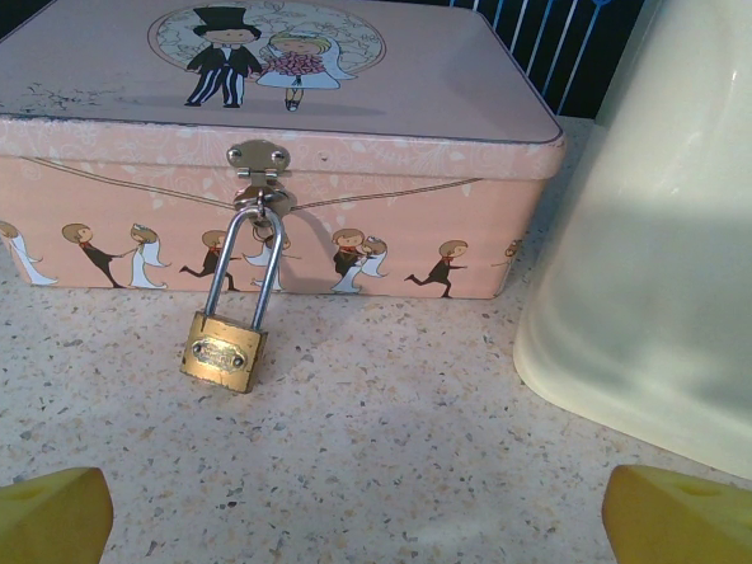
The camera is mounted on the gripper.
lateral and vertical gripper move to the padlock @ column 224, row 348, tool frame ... left by 0.051 m, then down by 0.028 m
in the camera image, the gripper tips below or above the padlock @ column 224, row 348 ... below
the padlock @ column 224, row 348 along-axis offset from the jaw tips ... 0.100 m
